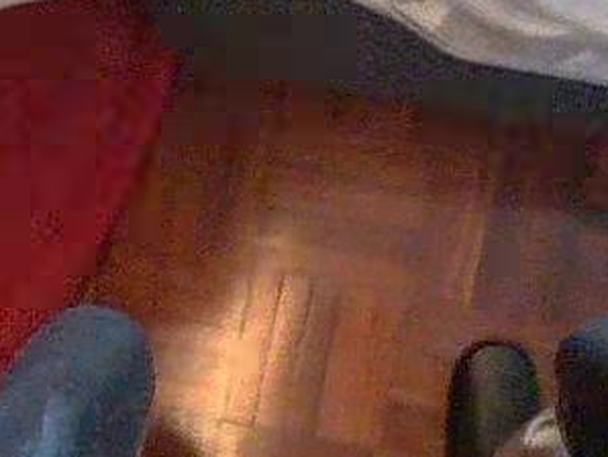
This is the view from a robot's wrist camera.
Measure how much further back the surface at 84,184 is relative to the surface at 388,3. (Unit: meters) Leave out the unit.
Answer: 0.168
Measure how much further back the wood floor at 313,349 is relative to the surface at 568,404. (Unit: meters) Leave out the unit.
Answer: 0.545
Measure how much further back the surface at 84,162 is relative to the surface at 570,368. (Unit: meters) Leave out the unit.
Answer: 0.428
